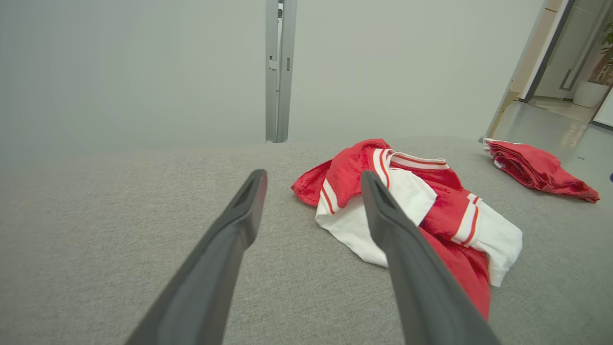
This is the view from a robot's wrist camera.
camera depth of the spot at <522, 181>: 0.41 meters
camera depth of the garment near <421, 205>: 0.25 meters
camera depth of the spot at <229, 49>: 0.62 meters
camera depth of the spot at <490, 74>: 0.93 meters
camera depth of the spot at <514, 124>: 2.28 meters
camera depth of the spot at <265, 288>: 0.20 meters
